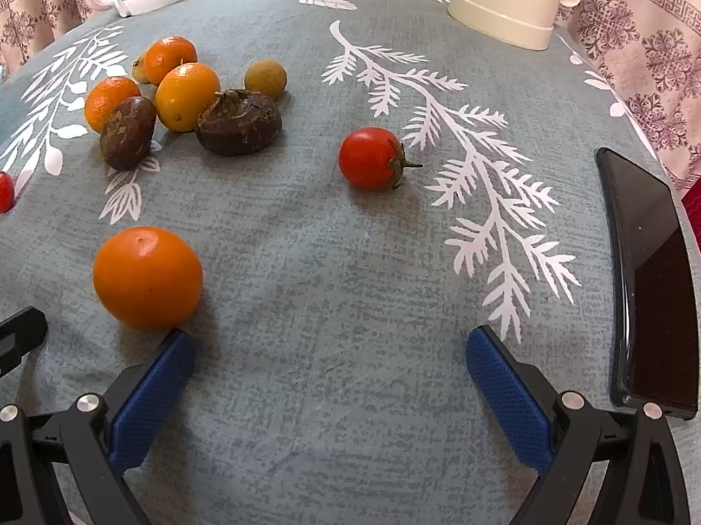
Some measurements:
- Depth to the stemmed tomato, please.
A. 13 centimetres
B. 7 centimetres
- A
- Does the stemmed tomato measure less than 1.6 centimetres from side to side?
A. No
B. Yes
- A
